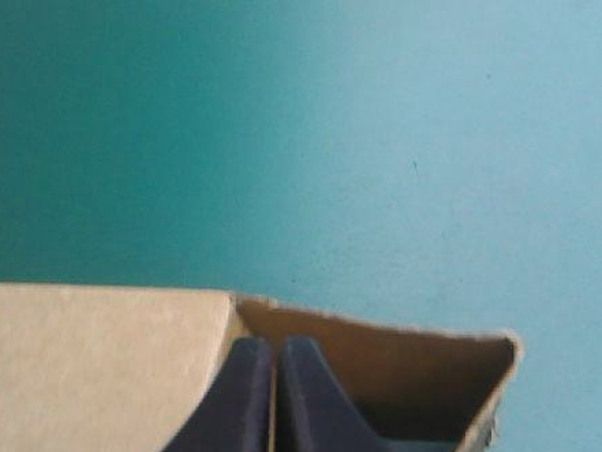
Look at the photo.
Question: Distance from camera: which is greater, the point at (x=486, y=41) or the point at (x=232, y=441)?
Answer: the point at (x=486, y=41)

Question: Tell me how far into the scene the point at (x=288, y=79) sits, measured from the camera. Measure in centimetres.
Answer: 51.3 cm

Question: Determine whether the point at (x=103, y=41) is positioned farther from the camera than the point at (x=362, y=298).
Answer: yes

